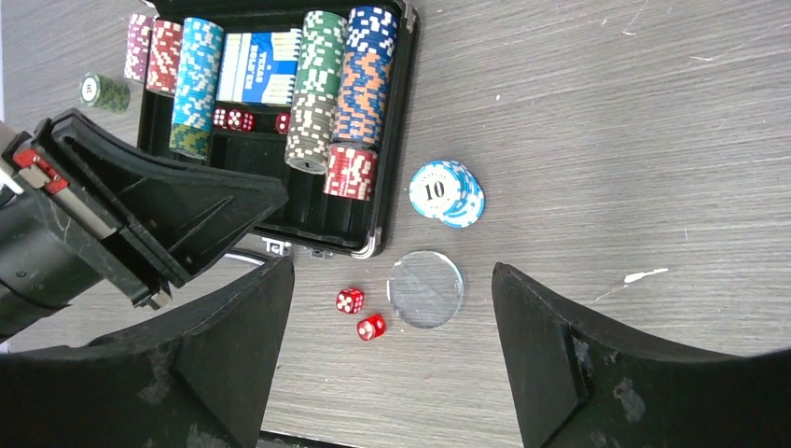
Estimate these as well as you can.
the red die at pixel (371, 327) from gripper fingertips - 20.0cm
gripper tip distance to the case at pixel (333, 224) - 20.7cm
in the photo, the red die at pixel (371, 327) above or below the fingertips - below
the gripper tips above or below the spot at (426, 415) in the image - above
